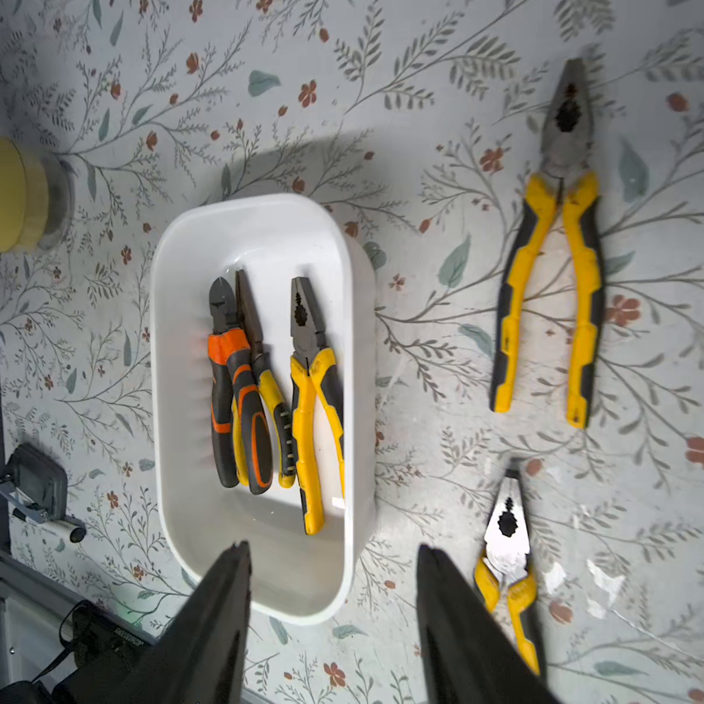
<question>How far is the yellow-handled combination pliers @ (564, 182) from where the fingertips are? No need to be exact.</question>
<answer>About 20 centimeters.</answer>
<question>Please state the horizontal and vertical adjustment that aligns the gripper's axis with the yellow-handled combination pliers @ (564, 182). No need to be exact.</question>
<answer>Right by 12 centimeters and up by 7 centimeters.</answer>
